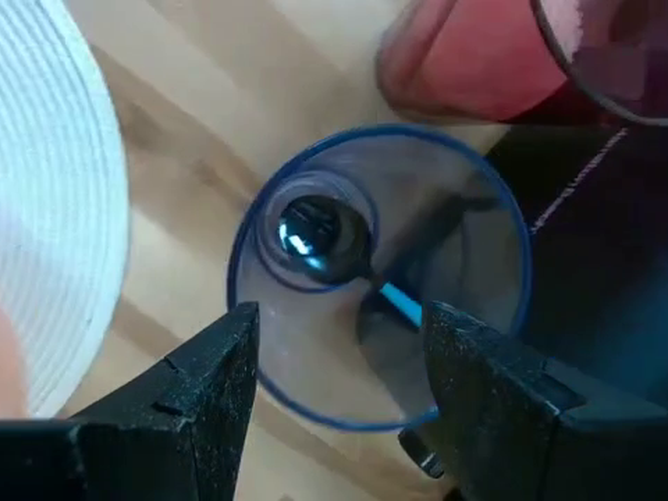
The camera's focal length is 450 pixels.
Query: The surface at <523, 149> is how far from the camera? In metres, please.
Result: 0.244 metres
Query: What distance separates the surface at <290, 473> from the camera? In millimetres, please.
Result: 288 millimetres
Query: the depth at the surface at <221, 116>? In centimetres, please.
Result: 24.6 centimetres
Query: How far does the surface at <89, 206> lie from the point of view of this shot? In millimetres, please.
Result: 237 millimetres
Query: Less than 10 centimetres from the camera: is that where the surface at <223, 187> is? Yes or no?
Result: no
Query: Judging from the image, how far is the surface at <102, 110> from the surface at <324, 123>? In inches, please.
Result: 4.7 inches
